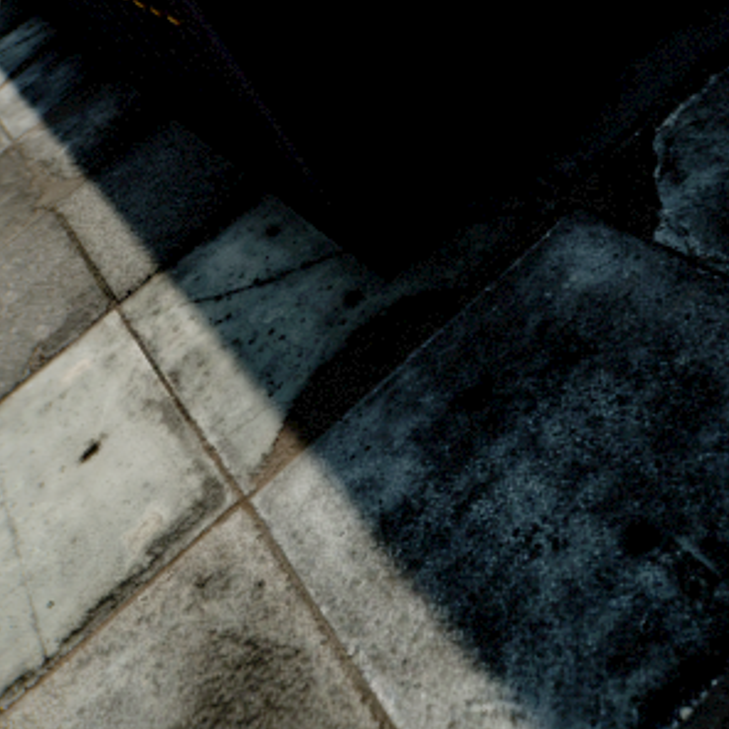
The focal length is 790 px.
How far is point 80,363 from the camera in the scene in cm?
486

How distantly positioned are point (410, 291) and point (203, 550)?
149cm

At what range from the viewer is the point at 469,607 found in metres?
2.64

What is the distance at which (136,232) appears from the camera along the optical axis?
5.57 meters

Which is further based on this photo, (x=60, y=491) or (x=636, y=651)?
(x=60, y=491)

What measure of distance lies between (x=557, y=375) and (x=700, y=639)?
115 cm

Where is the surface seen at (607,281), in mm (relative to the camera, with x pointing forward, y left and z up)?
(3210, -1029, 348)

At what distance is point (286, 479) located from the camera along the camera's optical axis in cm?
343

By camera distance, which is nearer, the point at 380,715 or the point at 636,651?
the point at 636,651

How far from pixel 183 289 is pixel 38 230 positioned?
2223 millimetres

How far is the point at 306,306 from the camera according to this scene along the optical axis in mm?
4116

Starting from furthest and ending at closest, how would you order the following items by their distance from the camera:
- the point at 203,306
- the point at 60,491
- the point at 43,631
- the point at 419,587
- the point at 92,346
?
1. the point at 92,346
2. the point at 203,306
3. the point at 60,491
4. the point at 43,631
5. the point at 419,587

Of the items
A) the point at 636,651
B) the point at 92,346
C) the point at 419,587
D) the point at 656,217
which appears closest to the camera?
the point at 636,651

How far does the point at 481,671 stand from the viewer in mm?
2488

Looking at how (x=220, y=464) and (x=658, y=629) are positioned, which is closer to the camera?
(x=658, y=629)

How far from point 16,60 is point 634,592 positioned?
10078 mm

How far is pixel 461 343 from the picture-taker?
341cm

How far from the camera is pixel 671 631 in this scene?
226 centimetres

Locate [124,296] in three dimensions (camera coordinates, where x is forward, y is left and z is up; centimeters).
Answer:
(510, 146, 43)

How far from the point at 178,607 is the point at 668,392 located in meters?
2.11

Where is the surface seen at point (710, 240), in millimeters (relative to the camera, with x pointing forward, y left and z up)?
(3072, -1417, 508)

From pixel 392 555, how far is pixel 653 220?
179cm

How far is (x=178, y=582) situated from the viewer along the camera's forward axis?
3377 mm
